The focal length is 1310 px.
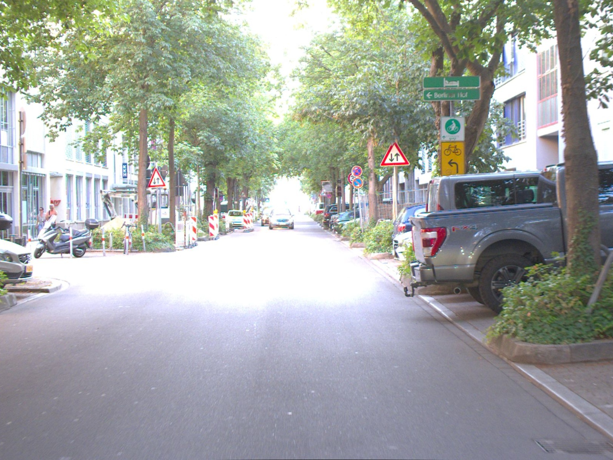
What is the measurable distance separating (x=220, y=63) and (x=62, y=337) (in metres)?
30.5

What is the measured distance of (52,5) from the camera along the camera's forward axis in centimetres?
2296

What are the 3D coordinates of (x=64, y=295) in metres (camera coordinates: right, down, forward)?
(-4.24, 1.13, 23.04)

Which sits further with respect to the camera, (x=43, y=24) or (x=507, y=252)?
(x=43, y=24)

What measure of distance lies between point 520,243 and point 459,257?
93 centimetres

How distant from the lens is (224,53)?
45551 millimetres

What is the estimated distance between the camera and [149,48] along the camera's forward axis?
43.6 m

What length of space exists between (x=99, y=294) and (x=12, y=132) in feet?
103

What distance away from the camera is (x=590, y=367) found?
39.6ft

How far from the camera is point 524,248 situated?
17.7m

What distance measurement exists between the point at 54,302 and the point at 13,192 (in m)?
32.7

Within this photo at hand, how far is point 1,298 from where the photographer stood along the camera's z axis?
1982cm

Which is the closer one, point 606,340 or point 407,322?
point 606,340

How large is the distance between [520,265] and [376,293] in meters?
5.66

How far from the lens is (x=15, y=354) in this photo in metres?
14.1

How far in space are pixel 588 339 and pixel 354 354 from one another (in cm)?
239

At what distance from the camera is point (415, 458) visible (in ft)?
26.3

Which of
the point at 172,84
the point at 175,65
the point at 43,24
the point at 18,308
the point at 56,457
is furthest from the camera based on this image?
the point at 172,84

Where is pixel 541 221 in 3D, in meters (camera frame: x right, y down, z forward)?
(3.13, -0.11, 17.47)

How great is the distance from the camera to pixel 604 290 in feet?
42.9

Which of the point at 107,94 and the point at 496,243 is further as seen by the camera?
the point at 107,94

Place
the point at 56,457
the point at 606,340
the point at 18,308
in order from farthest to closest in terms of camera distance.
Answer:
the point at 18,308
the point at 606,340
the point at 56,457

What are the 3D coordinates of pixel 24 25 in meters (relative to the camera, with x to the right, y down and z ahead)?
(-5.35, -3.85, 24.98)
